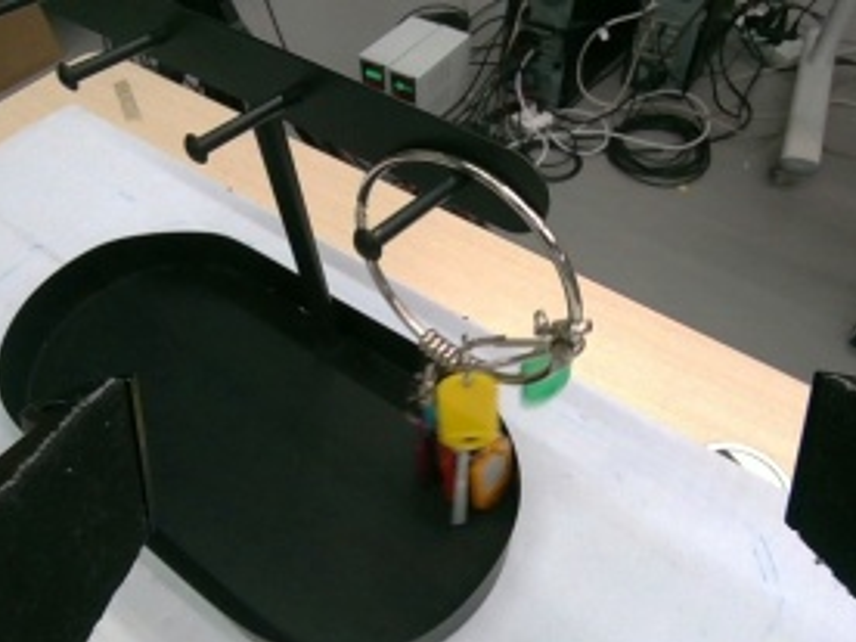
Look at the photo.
What does the yellow tag at (x=466, y=389) measure across (meters)? Just the number.

0.022

The yellow tag at (x=466, y=389) and the black oval tray at (x=299, y=510): distance (meters)? Just the number.

0.125

